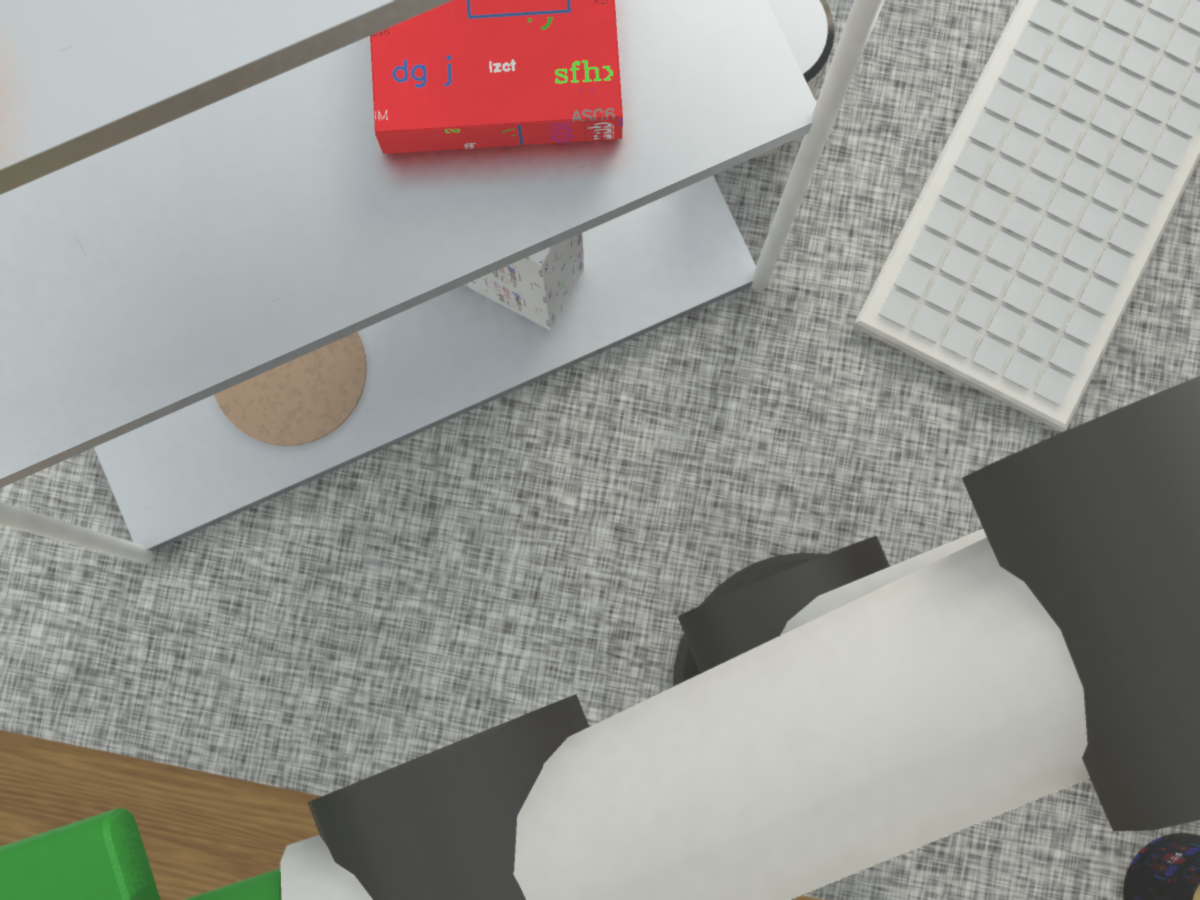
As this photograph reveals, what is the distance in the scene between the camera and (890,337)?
1017 mm

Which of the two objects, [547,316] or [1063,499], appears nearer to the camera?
[1063,499]

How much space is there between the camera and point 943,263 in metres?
1.019

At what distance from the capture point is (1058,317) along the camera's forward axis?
3.329 feet

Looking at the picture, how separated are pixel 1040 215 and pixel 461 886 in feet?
1.857

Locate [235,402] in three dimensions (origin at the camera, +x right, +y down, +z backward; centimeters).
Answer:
(-20.0, -2.6, -100.7)

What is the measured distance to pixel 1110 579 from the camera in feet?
1.730

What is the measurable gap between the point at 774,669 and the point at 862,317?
0.449 metres

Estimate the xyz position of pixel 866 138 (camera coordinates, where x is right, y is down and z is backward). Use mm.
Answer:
(152, -177, -1045)

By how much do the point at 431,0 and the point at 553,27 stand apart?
26.6 centimetres

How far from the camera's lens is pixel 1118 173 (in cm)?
102.6

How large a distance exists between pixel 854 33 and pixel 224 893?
0.382 meters

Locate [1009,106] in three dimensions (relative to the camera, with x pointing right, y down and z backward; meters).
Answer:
(0.229, -0.192, -1.030)

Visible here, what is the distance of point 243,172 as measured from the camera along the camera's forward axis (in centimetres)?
73.2

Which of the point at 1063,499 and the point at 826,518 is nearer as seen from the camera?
the point at 1063,499

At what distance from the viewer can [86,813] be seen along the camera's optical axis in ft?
5.477

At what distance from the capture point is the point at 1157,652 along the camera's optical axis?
20.55 inches

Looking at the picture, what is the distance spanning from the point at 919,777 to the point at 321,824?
0.726ft

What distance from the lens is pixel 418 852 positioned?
634mm

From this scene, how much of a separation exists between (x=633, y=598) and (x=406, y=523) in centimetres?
13.2
